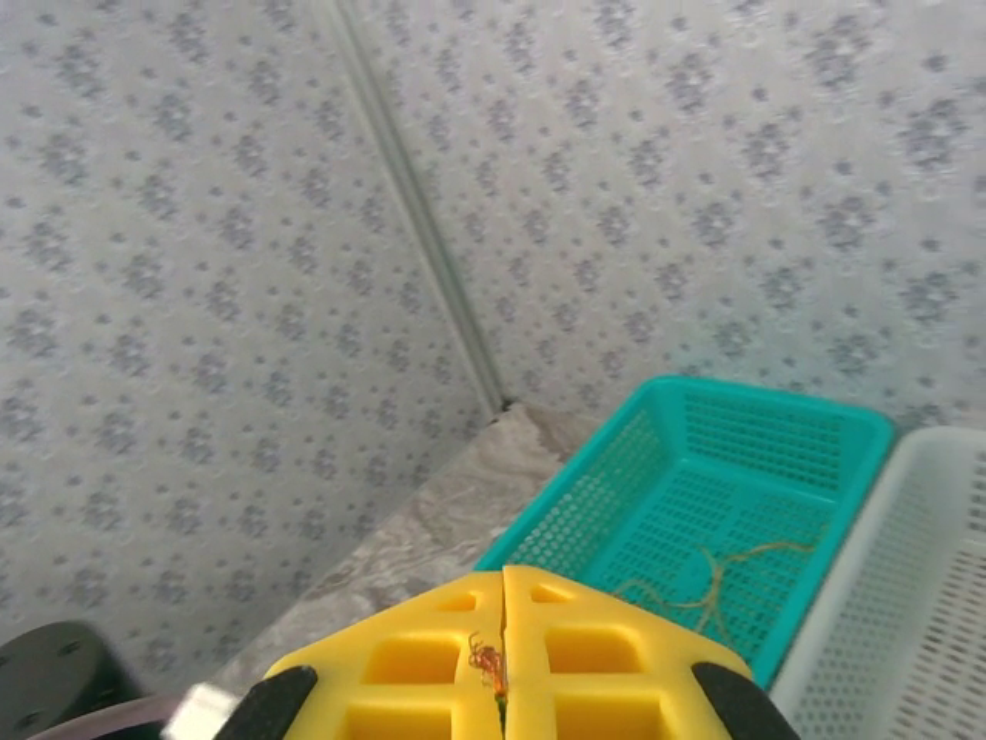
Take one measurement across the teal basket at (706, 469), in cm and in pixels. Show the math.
True span ≈ 26.1 cm
Edges: (579, 450), (834, 556)
Apparent span = √((834 - 579)² + (556 - 450)²) = 276 px
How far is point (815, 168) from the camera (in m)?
0.475
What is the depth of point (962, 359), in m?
0.482
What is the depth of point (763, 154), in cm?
49.7
